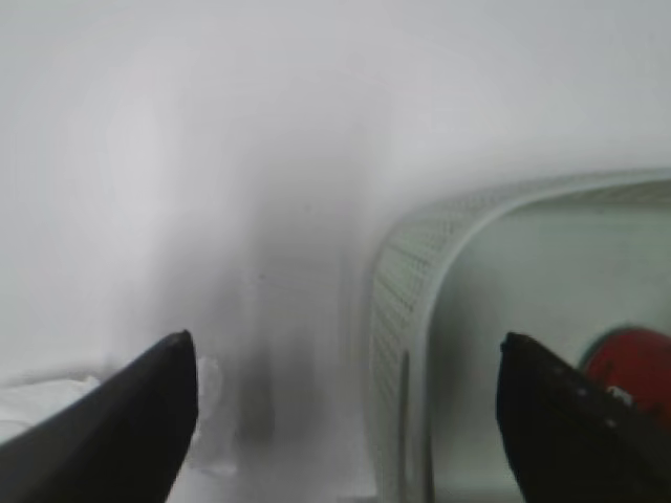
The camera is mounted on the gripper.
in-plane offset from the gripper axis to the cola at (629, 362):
right 11.5 centimetres; down 4.8 centimetres
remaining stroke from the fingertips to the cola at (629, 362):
7.8 centimetres
